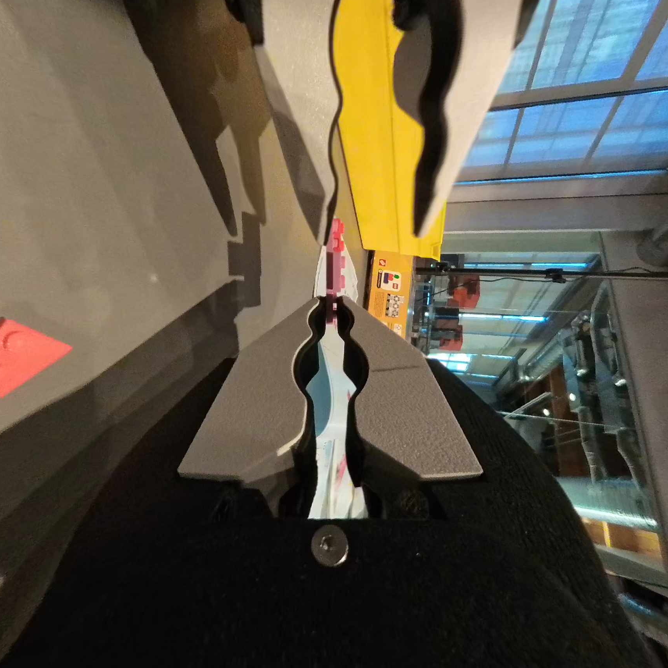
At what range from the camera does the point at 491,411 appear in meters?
0.079

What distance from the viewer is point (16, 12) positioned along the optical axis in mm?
68

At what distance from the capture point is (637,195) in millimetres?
2981

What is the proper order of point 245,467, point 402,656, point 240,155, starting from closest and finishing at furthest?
point 402,656 < point 245,467 < point 240,155

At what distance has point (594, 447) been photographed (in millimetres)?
3748

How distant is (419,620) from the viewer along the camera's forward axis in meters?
0.043

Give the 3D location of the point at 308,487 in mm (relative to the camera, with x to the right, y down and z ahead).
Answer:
(-19, 114, 237)

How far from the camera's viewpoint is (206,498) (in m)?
0.061

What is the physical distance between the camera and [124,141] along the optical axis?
0.312ft

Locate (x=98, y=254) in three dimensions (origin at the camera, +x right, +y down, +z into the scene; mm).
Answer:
(-69, -23, 90)

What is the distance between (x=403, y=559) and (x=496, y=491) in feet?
0.082

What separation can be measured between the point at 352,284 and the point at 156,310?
29.1cm

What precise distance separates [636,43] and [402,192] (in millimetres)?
3233

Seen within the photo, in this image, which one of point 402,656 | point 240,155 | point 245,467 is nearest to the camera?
point 402,656

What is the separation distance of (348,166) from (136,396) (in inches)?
11.85

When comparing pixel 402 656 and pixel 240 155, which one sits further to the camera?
pixel 240 155

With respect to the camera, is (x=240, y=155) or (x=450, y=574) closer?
(x=450, y=574)

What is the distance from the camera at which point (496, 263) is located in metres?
4.321

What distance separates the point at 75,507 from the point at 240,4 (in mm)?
143

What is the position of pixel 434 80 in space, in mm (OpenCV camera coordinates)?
(33, -85, 103)

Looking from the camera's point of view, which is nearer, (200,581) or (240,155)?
(200,581)

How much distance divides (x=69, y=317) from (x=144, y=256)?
3.1 cm

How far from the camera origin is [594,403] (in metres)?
3.828
